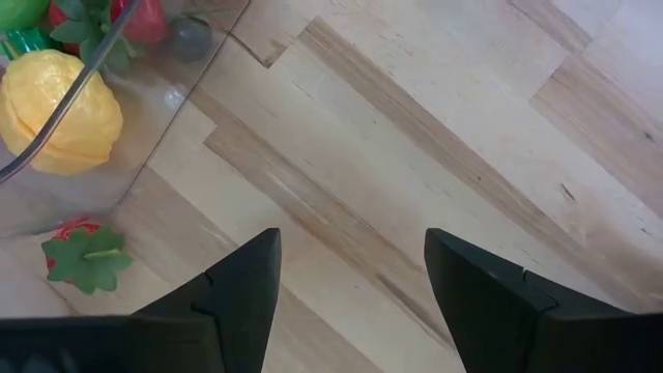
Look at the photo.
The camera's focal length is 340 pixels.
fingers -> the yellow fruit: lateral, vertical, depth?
left by 0.142 metres, up by 0.049 metres, forward by 0.062 metres
